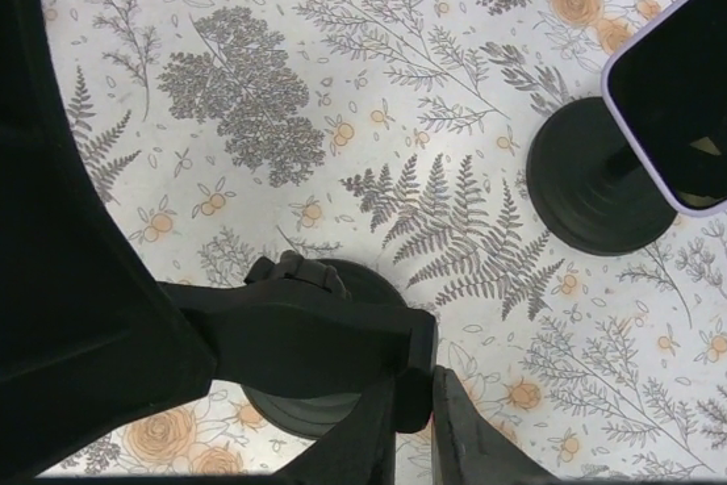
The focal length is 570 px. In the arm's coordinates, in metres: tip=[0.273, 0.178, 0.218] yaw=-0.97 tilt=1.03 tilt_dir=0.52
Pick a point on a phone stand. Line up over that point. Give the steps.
Phone stand: pixel (598, 203)
Where the gripper would land: (376, 391)
Gap right in the image ≈ 0.146 m
Gap up in the image ≈ 0.124 m
Image right, in the arm's axes = (cos(yaw), sin(yaw)) = (cos(-0.97), sin(-0.97)) = (0.565, -0.825)
Image up, in the arm's axes = (-sin(yaw), cos(yaw)) = (0.825, 0.565)
Move = gap right × image right + gap up × image up = 0.146 × (0.565, -0.825) + 0.124 × (0.825, 0.565) = (0.185, -0.050) m
New position = tip + move = (0.273, 0.178) + (0.185, -0.050) = (0.458, 0.128) m
Length of the move = √(0.185² + (-0.050)²) = 0.192 m
Already lined up (within 0.02 m)? 0.192 ≥ 0.02, so no
